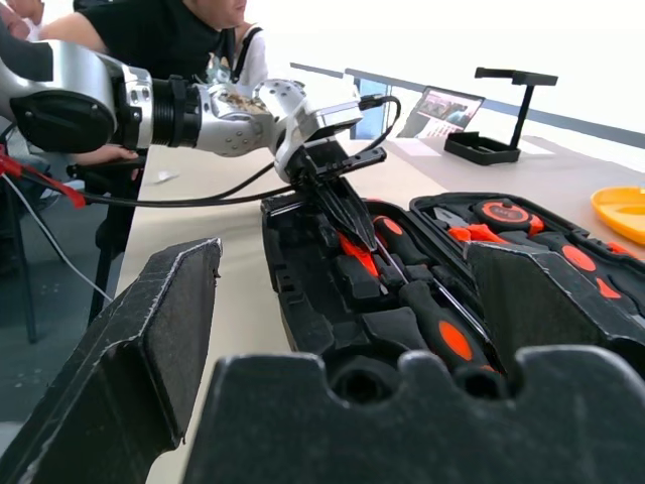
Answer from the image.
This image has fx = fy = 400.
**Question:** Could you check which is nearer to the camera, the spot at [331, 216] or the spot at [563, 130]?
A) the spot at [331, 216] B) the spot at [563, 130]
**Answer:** A) the spot at [331, 216]

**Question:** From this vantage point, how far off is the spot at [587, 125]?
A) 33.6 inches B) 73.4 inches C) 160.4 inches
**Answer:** A) 33.6 inches

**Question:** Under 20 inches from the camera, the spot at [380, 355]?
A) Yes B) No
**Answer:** A) Yes

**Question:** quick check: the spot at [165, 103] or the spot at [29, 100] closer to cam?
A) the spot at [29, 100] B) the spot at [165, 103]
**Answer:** A) the spot at [29, 100]

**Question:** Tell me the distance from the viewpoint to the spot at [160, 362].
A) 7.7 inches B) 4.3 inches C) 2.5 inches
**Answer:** C) 2.5 inches

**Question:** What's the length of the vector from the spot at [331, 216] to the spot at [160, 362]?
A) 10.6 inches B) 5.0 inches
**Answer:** A) 10.6 inches

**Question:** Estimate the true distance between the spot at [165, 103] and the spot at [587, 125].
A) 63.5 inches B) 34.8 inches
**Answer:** B) 34.8 inches

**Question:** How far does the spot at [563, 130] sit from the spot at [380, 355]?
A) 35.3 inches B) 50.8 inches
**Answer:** A) 35.3 inches

